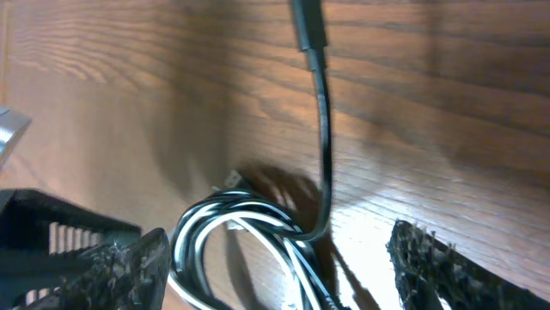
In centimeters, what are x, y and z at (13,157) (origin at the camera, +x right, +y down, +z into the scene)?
(-57.4, 0.7, 61.2)

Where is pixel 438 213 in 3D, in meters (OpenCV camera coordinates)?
(0.079, 0.028, 0.131)

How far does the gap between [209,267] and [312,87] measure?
0.538 feet

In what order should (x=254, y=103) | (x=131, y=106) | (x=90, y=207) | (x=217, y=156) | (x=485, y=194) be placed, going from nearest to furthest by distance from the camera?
(x=485, y=194), (x=254, y=103), (x=217, y=156), (x=131, y=106), (x=90, y=207)

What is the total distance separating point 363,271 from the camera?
0.15 m

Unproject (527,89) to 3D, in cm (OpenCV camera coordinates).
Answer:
(10.4, -2.6, 11.3)

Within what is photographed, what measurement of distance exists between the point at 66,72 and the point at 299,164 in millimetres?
429

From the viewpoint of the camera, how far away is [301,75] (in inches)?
6.92

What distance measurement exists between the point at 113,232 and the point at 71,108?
0.30 meters

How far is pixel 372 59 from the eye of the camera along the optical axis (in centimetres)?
14.9

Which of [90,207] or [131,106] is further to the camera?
[90,207]

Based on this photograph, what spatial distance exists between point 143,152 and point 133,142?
23 millimetres

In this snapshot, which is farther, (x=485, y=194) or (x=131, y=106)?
(x=131, y=106)

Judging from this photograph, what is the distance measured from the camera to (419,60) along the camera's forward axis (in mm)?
136

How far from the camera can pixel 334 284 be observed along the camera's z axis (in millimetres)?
163

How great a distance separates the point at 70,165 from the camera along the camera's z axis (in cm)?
40.8

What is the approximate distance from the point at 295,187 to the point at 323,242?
37mm

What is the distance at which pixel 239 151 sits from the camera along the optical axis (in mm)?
207

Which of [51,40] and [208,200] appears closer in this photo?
[208,200]

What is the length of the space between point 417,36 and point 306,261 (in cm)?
13.2

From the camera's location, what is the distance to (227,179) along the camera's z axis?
21.5 centimetres

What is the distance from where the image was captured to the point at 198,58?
234mm

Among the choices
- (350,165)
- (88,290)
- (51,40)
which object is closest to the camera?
(88,290)
